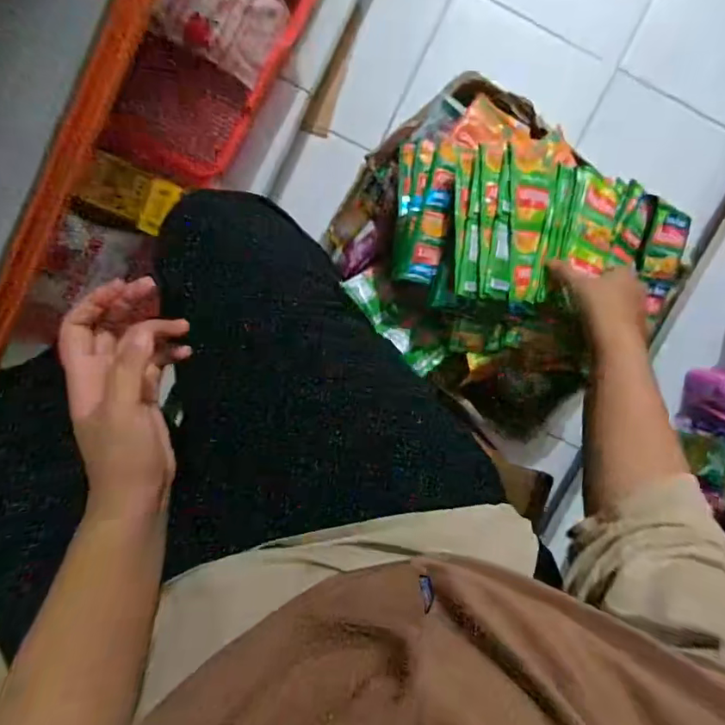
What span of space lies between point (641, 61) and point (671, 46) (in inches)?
2.82

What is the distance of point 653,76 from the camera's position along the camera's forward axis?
0.862 meters

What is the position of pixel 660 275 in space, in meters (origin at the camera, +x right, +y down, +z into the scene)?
(0.386, -0.113, 0.674)

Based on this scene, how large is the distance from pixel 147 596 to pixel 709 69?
112.0 centimetres

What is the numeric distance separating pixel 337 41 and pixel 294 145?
163mm

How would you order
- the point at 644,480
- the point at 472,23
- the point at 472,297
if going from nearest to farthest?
the point at 644,480 < the point at 472,297 < the point at 472,23

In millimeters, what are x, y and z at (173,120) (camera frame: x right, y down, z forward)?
(-248, -317, 682)

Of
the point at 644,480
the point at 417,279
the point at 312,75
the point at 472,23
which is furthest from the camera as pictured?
the point at 472,23

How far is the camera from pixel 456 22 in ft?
2.864

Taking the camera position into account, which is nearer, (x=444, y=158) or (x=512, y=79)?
(x=444, y=158)

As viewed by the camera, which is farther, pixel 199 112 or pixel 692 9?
pixel 692 9

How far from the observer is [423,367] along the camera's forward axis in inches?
27.24

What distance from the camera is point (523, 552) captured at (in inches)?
15.88

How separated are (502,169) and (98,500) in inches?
20.23

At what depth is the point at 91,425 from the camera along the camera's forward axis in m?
0.320

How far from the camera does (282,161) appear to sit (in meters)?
0.818

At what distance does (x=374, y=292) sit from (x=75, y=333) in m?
0.444

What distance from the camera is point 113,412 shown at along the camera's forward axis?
31.8cm

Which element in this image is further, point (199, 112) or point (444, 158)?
point (199, 112)

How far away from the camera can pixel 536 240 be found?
0.606 m

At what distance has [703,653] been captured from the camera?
23.5 centimetres

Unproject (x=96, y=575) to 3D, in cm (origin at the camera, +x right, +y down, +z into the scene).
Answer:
(-16.9, 13.5, 33.1)

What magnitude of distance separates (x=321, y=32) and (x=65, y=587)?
0.769m
